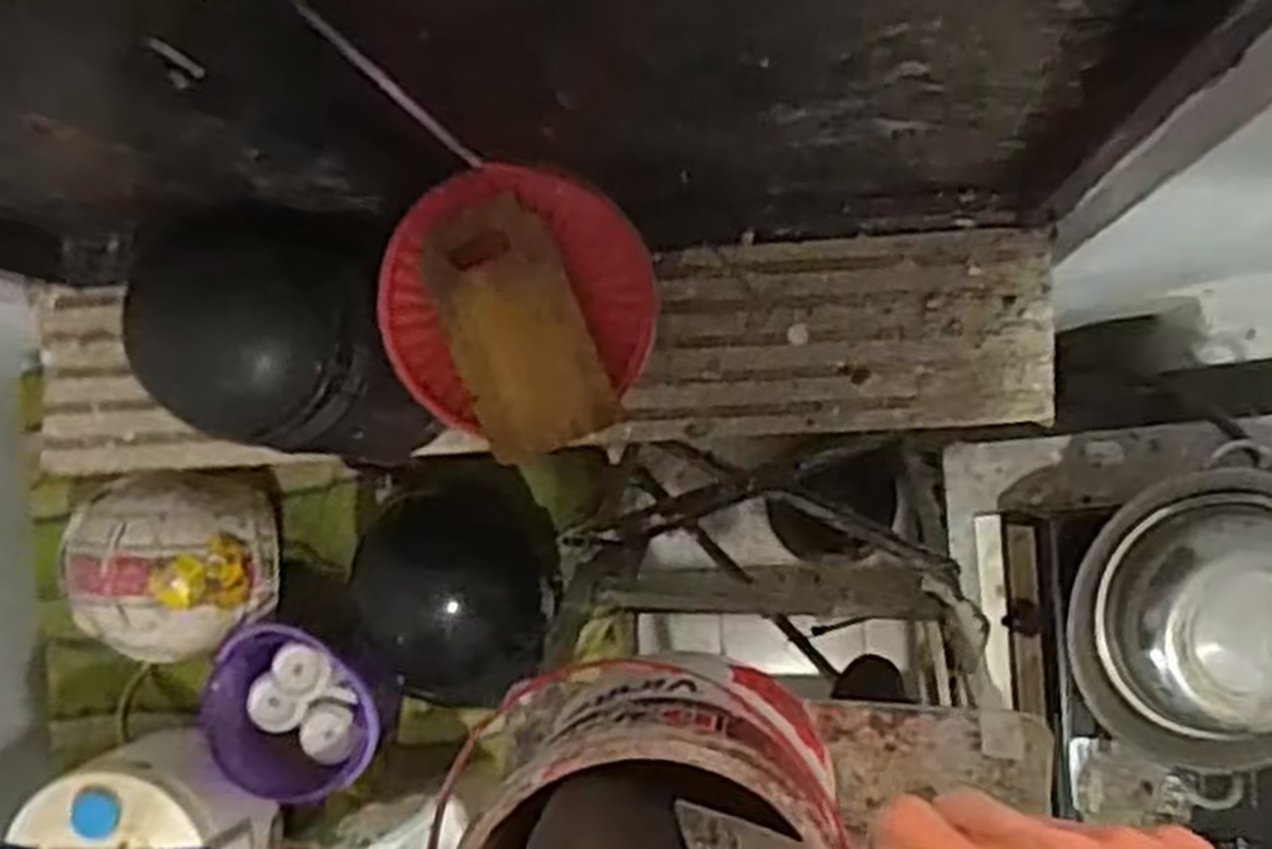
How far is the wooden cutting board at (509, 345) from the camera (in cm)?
108.8
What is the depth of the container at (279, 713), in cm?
152.1
